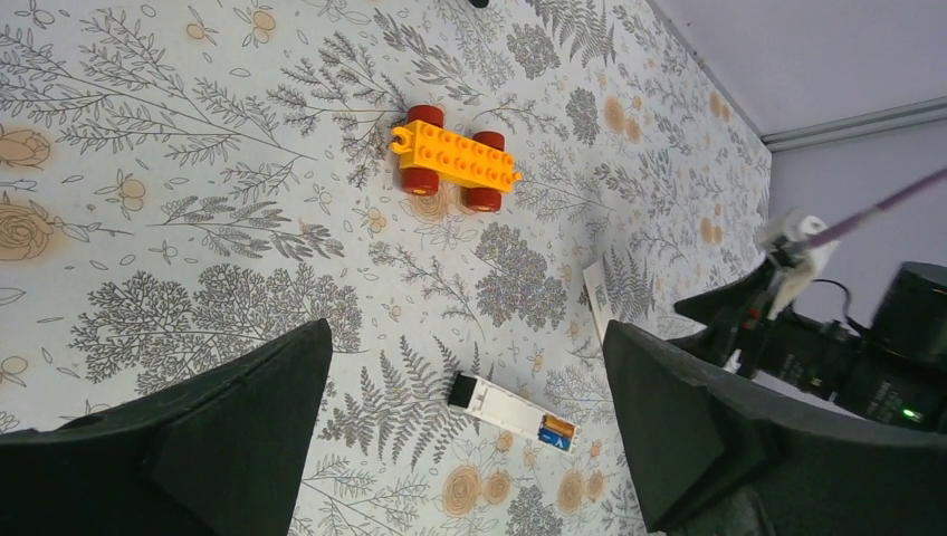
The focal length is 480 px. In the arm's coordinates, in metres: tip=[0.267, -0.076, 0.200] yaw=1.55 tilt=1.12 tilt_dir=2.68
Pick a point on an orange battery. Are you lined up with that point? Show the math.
Orange battery: at (561, 427)
Spot straight below the gripper: (265, 321)
Error right in the image ≈ 0.255 m
Error up in the image ≈ -0.099 m
Image right, in the arm's axes = (cos(yaw), sin(yaw)) = (cos(1.55), sin(1.55)) = (0.021, 1.000)
Image up, in the arm's axes = (-sin(yaw), cos(yaw)) = (-1.000, 0.021)
Move = error right × image right + error up × image up = 0.255 × (0.021, 1.000) + (-0.099) × (-1.000, 0.021) = (0.104, 0.253) m
Target = tip + move = (0.267, -0.076) + (0.104, 0.253) = (0.371, 0.177) m
Distance to move = √(0.104² + 0.253²) = 0.274 m
Lined up (within 0.02 m)? 0.274 ≥ 0.02, so no
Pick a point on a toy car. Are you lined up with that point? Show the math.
Toy car: at (442, 155)
Spot straight below the gripper: (265, 321)
Error right in the image ≈ 0.107 m
Error up in the image ≈ 0.117 m
Image right, in the arm's axes = (cos(yaw), sin(yaw)) = (cos(1.55), sin(1.55)) = (0.021, 1.000)
Image up, in the arm's axes = (-sin(yaw), cos(yaw)) = (-1.000, 0.021)
Move = error right × image right + error up × image up = 0.107 × (0.021, 1.000) + 0.117 × (-1.000, 0.021) = (-0.115, 0.109) m
Target = tip + move = (0.267, -0.076) + (-0.115, 0.109) = (0.152, 0.033) m
Distance to move = √((-0.115)² + 0.109²) = 0.158 m
Lined up (within 0.02 m)? 0.158 ≥ 0.02, so no
